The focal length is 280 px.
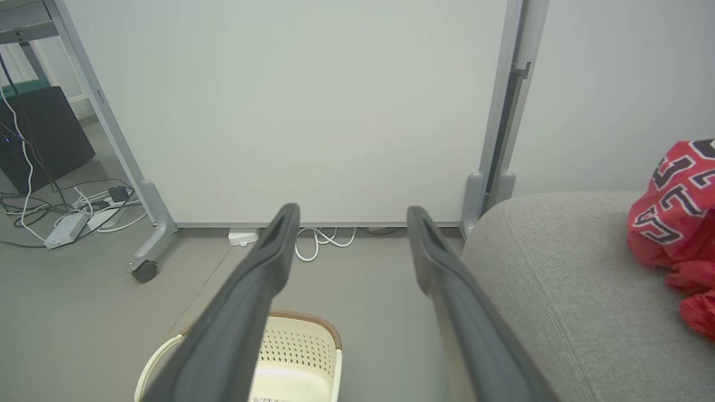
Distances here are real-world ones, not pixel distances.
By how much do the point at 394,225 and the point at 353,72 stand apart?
1.452 ft

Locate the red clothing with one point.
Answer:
(676, 223)

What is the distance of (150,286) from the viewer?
76.9cm

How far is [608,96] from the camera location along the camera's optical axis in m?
0.571

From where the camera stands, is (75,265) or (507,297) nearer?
(507,297)

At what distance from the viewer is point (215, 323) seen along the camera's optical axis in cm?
6.1

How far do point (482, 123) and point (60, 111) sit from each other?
7.127 feet

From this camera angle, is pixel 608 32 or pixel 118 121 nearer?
pixel 608 32

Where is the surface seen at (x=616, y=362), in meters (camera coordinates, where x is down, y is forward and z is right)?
(0.132, 0.205, 0.210)

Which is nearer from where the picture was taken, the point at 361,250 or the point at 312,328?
the point at 312,328

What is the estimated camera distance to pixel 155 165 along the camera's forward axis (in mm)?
781

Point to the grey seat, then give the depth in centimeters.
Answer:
[558,279], 28.3 centimeters

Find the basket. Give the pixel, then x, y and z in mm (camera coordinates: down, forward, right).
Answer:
[295, 351], at (298, 525, -116)

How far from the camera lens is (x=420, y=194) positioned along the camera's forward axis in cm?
75.8

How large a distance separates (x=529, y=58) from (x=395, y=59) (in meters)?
0.280

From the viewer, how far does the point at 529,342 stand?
0.265 meters

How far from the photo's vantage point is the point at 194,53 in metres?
0.605

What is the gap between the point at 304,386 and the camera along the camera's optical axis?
0.513 m

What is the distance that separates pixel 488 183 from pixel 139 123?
952 millimetres

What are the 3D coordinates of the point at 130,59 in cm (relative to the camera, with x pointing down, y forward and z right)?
(-33.0, 62.2, -53.2)
